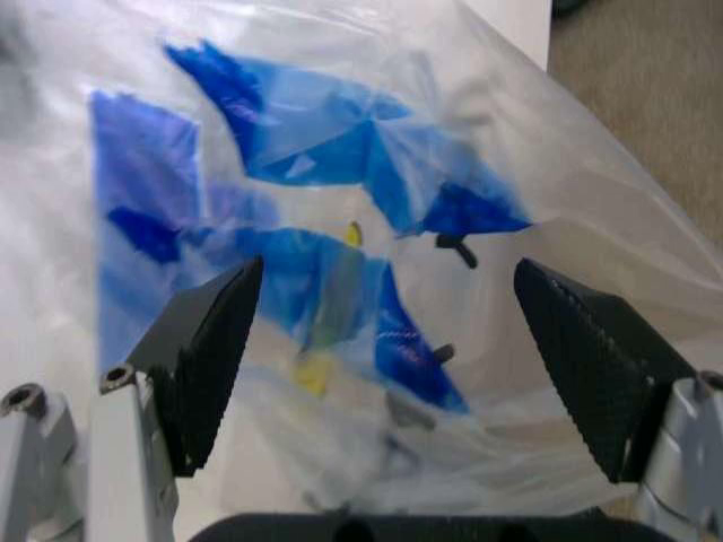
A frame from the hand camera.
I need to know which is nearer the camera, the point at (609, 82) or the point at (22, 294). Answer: point at (22, 294)
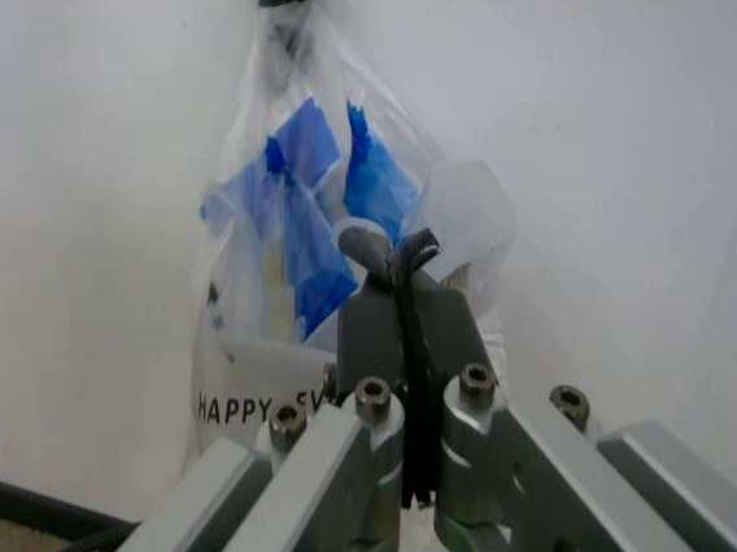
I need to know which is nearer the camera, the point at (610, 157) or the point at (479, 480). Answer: point at (479, 480)
